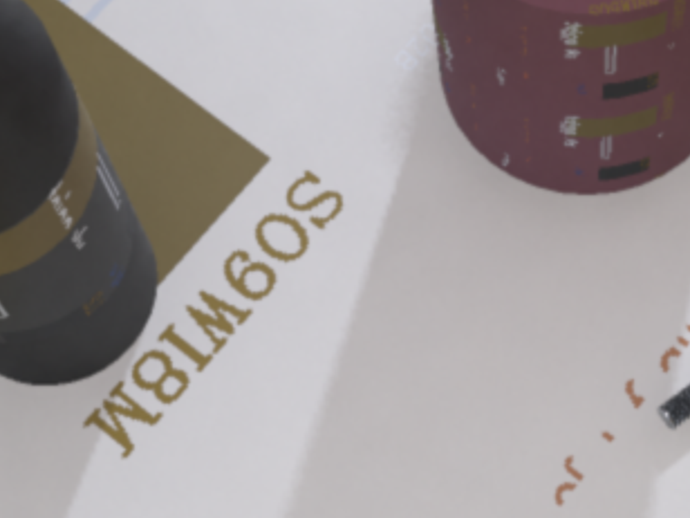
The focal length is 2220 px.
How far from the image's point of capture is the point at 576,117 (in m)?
0.582

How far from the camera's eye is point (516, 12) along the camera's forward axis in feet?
1.750

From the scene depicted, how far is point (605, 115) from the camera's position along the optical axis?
1.904 feet

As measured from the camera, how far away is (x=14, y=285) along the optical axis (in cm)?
55.8
